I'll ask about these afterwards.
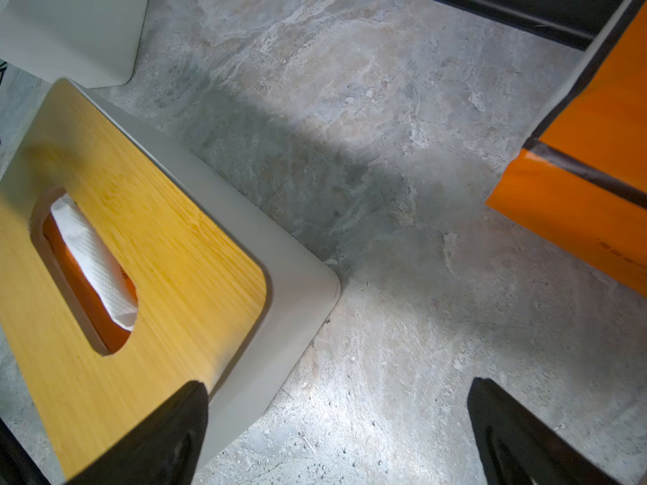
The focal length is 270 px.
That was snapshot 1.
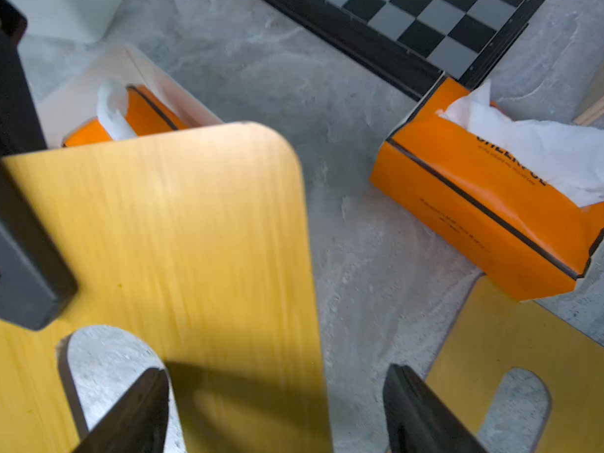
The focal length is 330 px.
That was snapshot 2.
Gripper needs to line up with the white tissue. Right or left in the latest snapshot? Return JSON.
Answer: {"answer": "right"}
